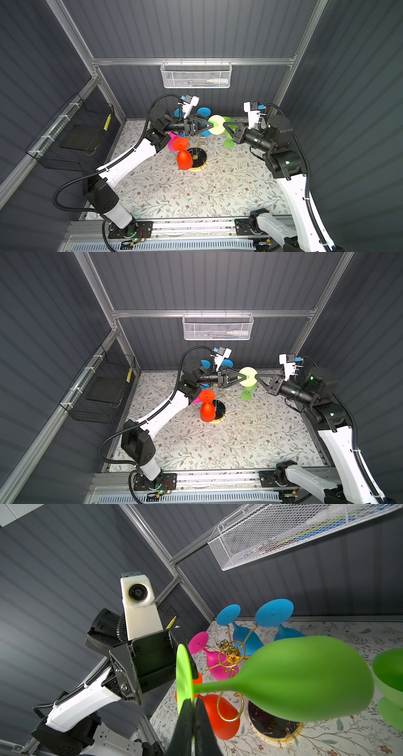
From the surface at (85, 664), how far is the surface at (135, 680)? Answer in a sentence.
The distance is about 719 mm.
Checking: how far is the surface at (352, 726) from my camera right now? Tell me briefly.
336 mm from the camera.
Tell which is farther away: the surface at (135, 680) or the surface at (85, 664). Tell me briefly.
The surface at (85, 664), I'd say.
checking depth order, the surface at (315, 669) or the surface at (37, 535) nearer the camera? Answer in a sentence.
Pretty sure it's the surface at (315, 669).
